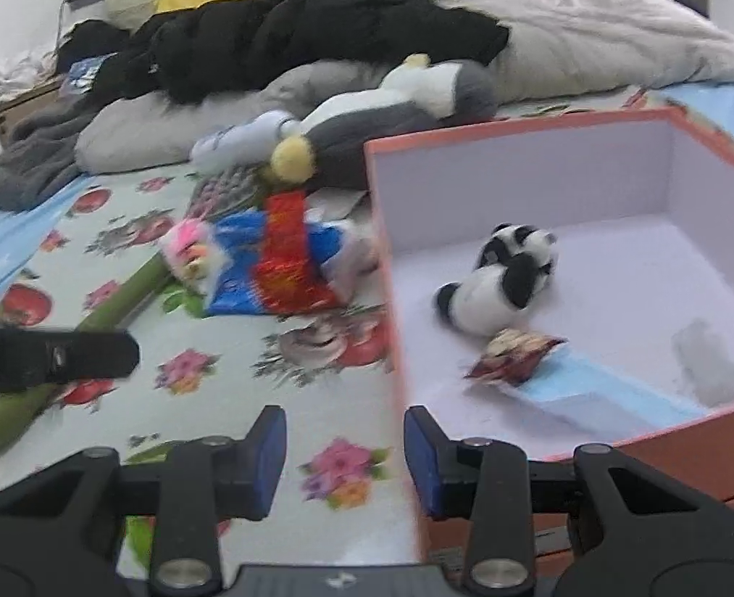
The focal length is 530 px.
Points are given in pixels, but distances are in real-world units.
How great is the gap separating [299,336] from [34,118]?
1.015 meters

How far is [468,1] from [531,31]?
0.340 meters

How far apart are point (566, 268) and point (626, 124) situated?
0.154 m

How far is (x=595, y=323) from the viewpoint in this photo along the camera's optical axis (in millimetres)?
408

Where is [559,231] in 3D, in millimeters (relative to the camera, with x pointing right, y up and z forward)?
(192, 66, 513)

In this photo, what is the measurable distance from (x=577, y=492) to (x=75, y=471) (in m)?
0.084

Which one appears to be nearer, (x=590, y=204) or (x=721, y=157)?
(x=721, y=157)

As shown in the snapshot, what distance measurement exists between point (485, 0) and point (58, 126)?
965mm

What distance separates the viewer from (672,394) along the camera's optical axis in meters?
0.339

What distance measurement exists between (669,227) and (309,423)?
0.401 metres

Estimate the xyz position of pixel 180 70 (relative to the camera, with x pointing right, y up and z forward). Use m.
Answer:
(-0.310, 0.380, 0.805)

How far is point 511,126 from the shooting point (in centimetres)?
45.7

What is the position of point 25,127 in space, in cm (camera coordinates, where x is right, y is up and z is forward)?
(-78.6, 39.5, 102.0)

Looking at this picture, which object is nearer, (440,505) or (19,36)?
(440,505)

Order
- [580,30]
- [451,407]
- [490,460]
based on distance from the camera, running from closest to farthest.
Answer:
[490,460] → [451,407] → [580,30]

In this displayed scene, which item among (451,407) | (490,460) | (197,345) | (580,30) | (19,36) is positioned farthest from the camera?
(19,36)

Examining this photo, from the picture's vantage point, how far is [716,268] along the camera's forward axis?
0.424 m

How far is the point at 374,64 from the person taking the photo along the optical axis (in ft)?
2.452

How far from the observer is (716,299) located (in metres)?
0.400

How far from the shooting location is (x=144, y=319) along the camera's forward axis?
0.509m

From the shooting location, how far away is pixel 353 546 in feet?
0.985

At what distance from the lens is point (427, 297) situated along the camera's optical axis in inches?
18.44
